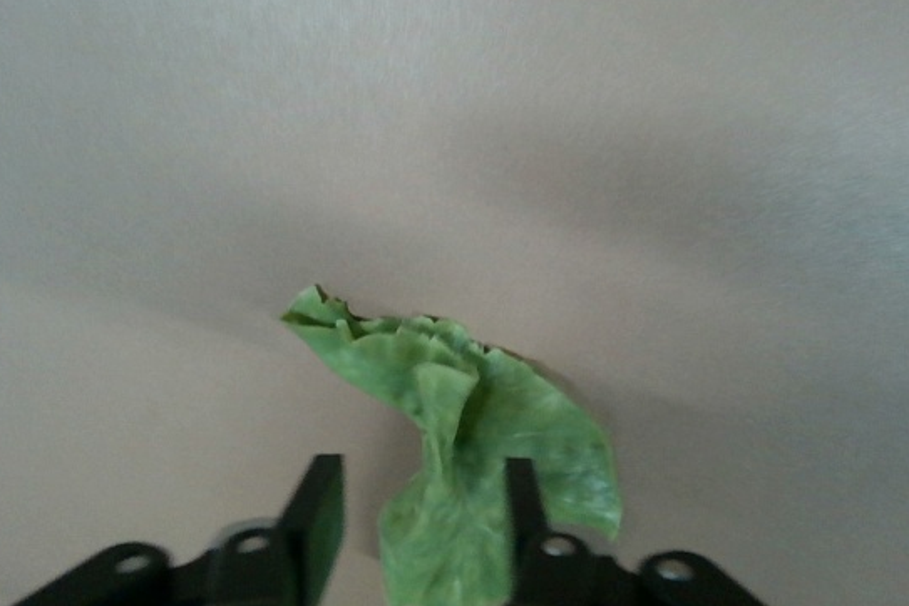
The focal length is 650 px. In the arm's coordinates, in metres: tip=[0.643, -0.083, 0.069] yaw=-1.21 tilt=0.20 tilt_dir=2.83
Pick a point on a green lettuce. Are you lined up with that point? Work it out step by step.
Green lettuce: at (481, 405)
Where the gripper would land: (452, 410)
Error right in the picture ≈ 0.009 m
Error up in the picture ≈ -0.004 m
Picture right, in the arm's axes = (cos(yaw), sin(yaw)) = (cos(-1.21), sin(-1.21)) = (0.353, -0.936)
Picture up, in the arm's axes = (-sin(yaw), cos(yaw)) = (0.936, 0.353)
Move = error right × picture right + error up × picture up = 0.009 × (0.353, -0.936) + (-0.004) × (0.936, 0.353) = (-0.001, -0.010) m
Target = tip + move = (0.643, -0.083) + (-0.001, -0.010) = (0.642, -0.093) m
Length of the move = √((-0.001)² + (-0.010)²) = 0.010 m
Lined up (within 0.02 m)? 0.010 < 0.02, so yes
